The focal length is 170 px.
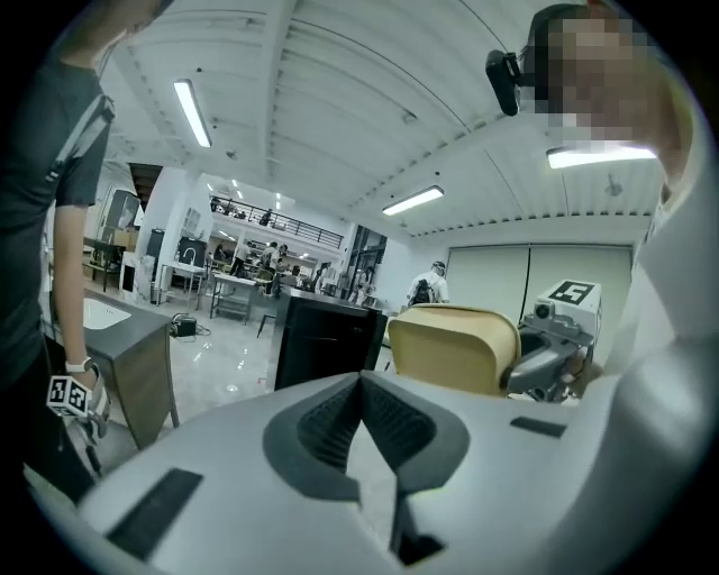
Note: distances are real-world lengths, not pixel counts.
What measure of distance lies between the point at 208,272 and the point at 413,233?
17.389 feet

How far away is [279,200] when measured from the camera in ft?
13.536

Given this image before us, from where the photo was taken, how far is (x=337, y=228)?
15.534ft

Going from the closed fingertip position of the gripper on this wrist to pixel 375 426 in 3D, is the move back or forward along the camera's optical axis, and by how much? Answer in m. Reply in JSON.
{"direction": "back", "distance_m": 0.026}

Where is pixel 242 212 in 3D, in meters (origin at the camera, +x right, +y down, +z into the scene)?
(-3.258, -2.104, 3.948)

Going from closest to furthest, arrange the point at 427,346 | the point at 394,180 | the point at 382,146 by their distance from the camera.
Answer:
the point at 427,346, the point at 382,146, the point at 394,180

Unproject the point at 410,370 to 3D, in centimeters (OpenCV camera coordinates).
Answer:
(7.0, 11.2, 21.4)

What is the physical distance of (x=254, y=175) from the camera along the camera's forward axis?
272.7 centimetres

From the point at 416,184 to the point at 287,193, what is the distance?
8.530 ft

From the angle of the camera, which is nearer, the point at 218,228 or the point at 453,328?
the point at 453,328

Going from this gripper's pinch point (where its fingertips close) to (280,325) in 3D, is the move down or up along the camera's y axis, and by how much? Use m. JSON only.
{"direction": "down", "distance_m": 0.099}

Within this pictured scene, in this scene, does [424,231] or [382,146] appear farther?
[424,231]

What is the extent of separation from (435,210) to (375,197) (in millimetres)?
1171

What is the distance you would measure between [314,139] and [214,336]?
3.076 m

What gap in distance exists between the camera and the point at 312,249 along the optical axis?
4560 millimetres

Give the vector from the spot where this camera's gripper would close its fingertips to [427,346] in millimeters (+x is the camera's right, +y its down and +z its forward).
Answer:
(68, 12, 67)

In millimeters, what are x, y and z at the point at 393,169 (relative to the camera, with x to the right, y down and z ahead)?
(499, -1738, 2148)

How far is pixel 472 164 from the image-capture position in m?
1.569

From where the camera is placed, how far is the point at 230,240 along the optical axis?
3.989 m

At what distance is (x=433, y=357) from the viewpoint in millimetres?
171

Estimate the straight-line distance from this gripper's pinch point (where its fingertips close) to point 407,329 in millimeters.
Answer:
107

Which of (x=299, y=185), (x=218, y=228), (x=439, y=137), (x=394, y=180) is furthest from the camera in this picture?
(x=218, y=228)

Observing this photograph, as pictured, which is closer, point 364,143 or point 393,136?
point 393,136

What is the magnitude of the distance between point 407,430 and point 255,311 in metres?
4.057

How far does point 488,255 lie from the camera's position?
2909mm

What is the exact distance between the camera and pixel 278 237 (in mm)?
4279

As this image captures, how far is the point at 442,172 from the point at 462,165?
300mm
